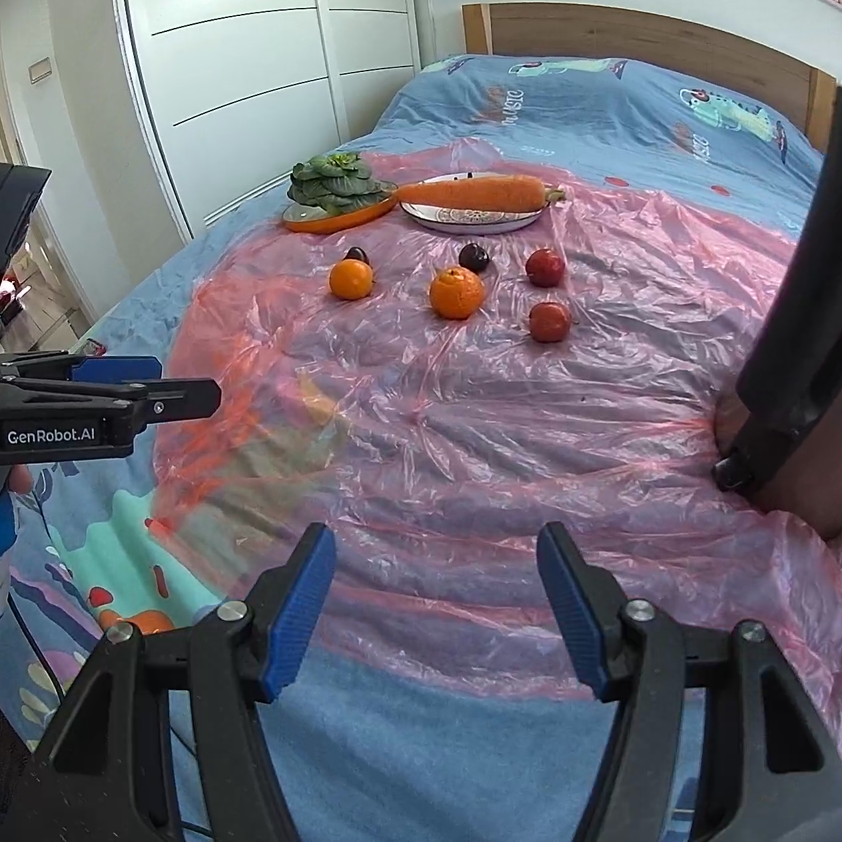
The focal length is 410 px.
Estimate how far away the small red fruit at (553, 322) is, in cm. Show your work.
Actual size ~ 3.1 cm
Edge pixels: (529, 322), (571, 322)
Size in pixels = 571 - 529 = 42 px
Distance from the camera = focal length * actual size / size in pixels = 410 * 3.1 / 42 = 30.3 cm
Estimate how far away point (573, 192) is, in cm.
46.2
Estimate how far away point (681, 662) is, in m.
0.056
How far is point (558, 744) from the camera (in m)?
0.133
